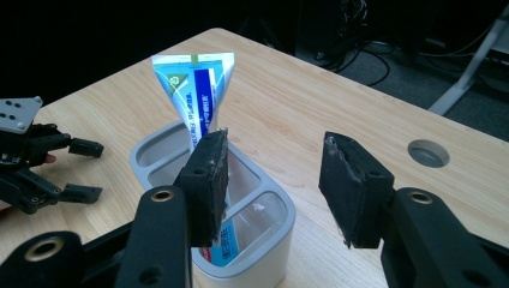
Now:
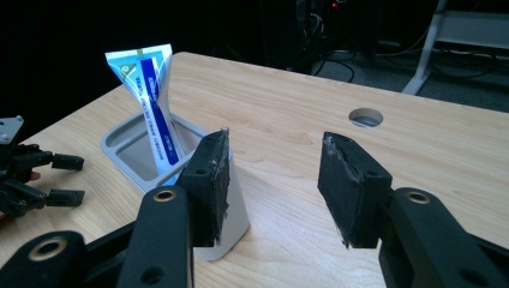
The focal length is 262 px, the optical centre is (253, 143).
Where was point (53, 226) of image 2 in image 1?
[66, 223]
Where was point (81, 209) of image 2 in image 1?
[97, 208]
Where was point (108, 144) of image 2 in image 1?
[138, 158]
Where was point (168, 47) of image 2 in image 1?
[230, 55]
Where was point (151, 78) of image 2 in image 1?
[206, 97]
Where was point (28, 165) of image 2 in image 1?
[43, 148]
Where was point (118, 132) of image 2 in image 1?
[151, 143]
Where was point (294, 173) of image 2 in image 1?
hidden
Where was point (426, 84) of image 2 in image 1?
[466, 95]
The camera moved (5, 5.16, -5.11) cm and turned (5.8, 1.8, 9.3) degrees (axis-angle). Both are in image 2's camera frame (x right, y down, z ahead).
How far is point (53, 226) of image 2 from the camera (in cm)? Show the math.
Match in image 1: (66, 223)
Lens distortion: small
Without the rotation = (66, 223) rotated by (-5.8, -1.8, -9.3) degrees = (63, 288)
Disparity in y = 288 - 226 = 62 px
Pixels from centre = 288 - 143 = 145 px
Depth = (focal length · move down - pixels from centre · move ahead) / disparity = (262 · 5.16 - 145 · (-5.11)) / 62 = (1351.92 - (-740.95)) / 62 = 2092.87 / 62 = 33.8 cm
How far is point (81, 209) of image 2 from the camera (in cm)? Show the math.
Match in image 1: (97, 208)
Lens distortion: small
Without the rotation = (97, 208) rotated by (-5.8, -1.8, -9.3) degrees = (95, 265)
Disparity in y = 265 - 209 = 56 px
Pixels from centre = 265 - 143 = 122 px
Depth = (focal length · move down - pixels from centre · move ahead) / disparity = (262 · 5.16 - 122 · (-5.11)) / 56 = (1351.92 - (-623.42)) / 56 = 1975.34 / 56 = 35.3 cm
